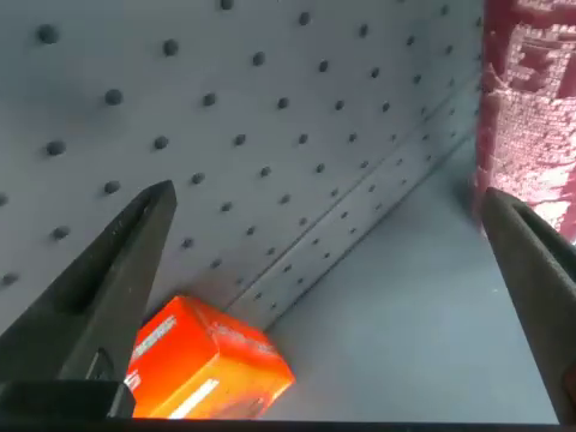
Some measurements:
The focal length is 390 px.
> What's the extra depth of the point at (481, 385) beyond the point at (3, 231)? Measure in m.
about 0.077 meters
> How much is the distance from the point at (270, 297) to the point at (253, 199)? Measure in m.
about 0.081 meters
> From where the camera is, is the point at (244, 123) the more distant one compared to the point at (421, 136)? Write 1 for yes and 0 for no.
0
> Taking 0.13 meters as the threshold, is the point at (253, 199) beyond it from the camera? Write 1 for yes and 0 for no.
1
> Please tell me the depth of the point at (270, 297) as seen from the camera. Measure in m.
about 0.246 meters
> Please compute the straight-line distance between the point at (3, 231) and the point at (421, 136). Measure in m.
about 0.219 meters
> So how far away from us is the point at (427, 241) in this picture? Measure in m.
about 0.258 meters
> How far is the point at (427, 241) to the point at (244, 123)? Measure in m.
about 0.156 meters
